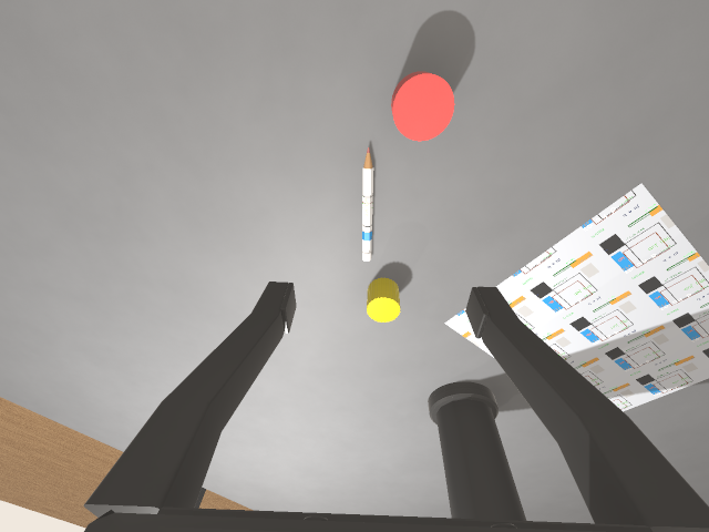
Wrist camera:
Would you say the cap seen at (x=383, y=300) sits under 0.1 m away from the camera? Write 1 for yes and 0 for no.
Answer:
0
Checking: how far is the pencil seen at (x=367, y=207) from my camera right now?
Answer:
about 0.268 m
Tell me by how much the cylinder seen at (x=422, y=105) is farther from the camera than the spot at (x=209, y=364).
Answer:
about 0.098 m
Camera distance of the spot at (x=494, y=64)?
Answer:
about 0.211 m
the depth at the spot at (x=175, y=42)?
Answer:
about 0.217 m
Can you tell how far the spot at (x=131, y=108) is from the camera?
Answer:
about 0.243 m
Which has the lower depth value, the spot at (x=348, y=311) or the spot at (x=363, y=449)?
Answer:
the spot at (x=348, y=311)
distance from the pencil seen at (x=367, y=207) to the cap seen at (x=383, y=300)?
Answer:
about 0.090 m
